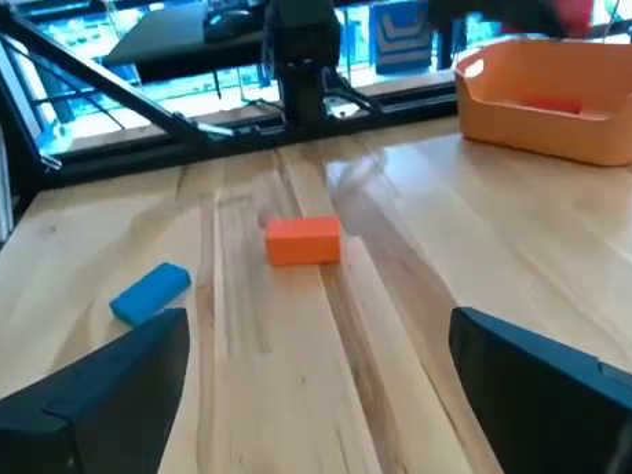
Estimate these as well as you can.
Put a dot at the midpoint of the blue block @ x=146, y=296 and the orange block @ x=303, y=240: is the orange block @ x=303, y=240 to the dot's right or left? Right.
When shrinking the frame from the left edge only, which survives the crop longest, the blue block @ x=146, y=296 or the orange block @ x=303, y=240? The orange block.
